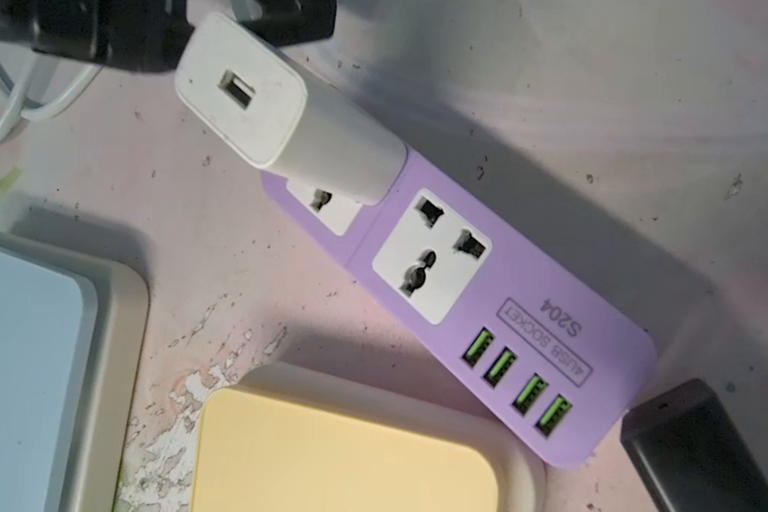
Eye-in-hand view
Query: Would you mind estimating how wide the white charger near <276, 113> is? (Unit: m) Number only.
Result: 0.029
